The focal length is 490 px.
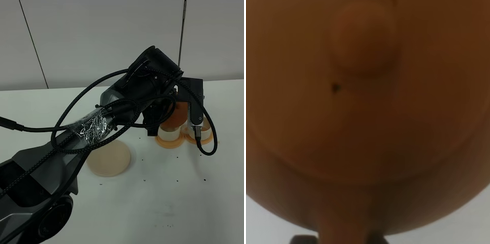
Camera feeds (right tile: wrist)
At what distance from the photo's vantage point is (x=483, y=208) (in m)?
0.240

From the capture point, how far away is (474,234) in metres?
0.245

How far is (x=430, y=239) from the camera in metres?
0.254

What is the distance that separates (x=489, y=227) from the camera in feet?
0.792

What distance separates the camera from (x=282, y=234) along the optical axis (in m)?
0.282

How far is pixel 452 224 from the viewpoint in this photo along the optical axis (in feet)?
0.813
